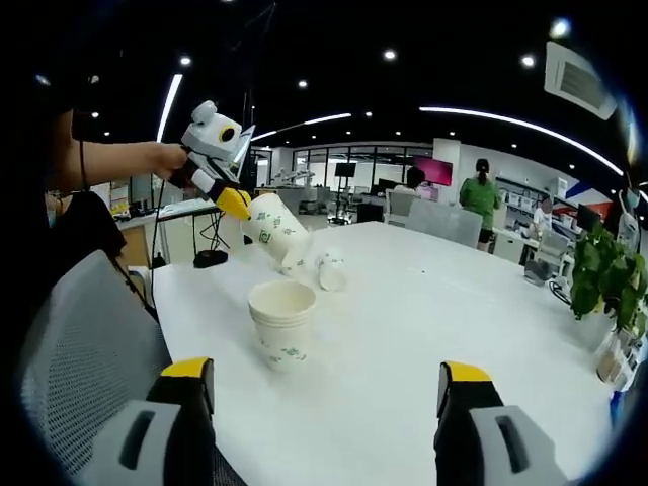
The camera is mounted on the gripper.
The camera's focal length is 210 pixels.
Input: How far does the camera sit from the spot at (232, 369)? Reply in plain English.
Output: Depth: 21.9 centimeters.
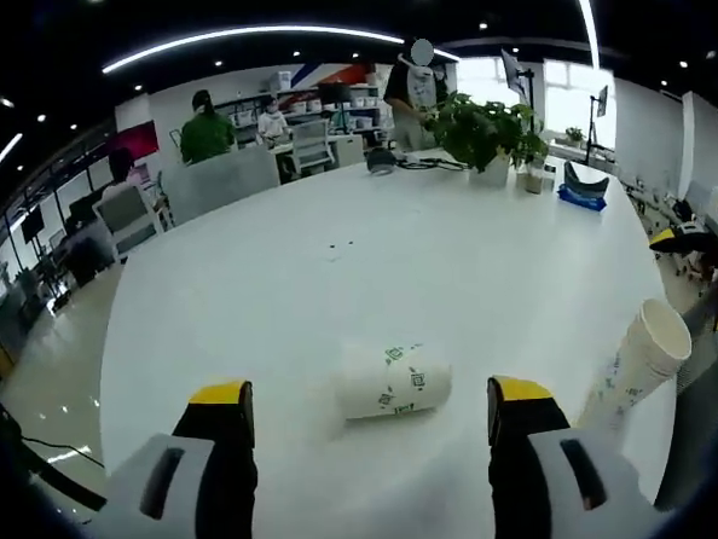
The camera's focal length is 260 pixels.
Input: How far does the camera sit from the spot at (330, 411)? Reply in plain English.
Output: Depth: 21.1 centimeters.
